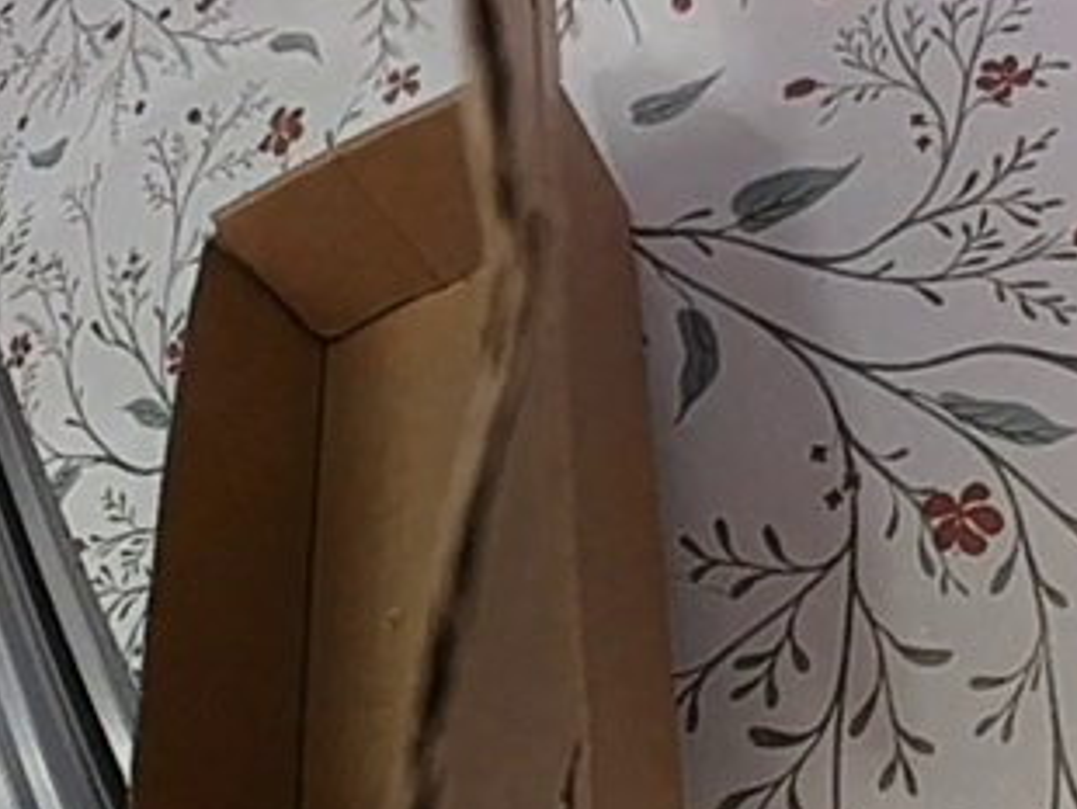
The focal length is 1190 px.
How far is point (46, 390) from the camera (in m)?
0.38
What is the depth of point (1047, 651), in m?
0.20
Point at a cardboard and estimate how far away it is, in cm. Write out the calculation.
Position in the image: (442, 269)
Edges: (171, 439), (647, 439)
Span in the image = 647 − 171 = 476 px
Actual span ≈ 10.5 cm
Depth = focal length × actual span / span in the image = 1190 × 10.5 / 476 = 26.2 cm
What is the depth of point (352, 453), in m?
0.28
